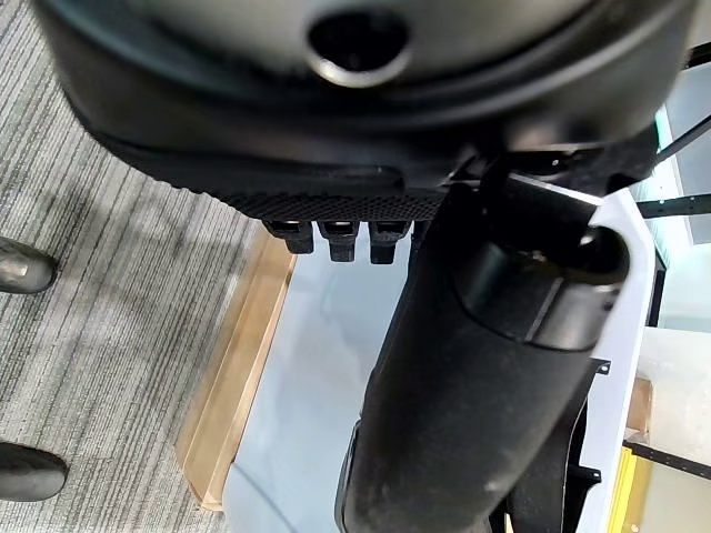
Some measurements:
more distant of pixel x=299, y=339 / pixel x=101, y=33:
Pixel x=299, y=339
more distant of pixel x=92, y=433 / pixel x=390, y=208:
Pixel x=92, y=433
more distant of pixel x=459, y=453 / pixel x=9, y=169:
Pixel x=9, y=169
